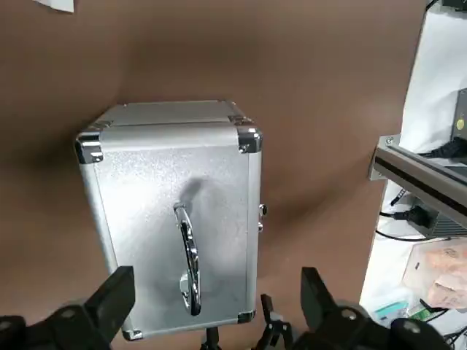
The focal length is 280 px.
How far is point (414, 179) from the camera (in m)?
0.383
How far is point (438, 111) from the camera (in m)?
0.460
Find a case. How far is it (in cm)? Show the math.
Location: (171, 169)
Edge pixels: (97, 227), (259, 201)
Size in the image = sqrt((259 - 97)**2 + (227 - 201)**2) = 164 px
True size ~ 15.0 cm
Distance = focal length * true size / size in the image = 280 * 15.0 / 164 = 25.6 cm
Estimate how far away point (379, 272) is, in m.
0.597
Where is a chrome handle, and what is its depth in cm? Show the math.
Location: (190, 289)
Edge pixels: (183, 204), (192, 315)
Size in the image = sqrt((192 - 183)**2 + (315 - 204)**2) = 111 px
True size ~ 10.2 cm
Distance = focal length * true size / size in the image = 280 * 10.2 / 111 = 25.7 cm
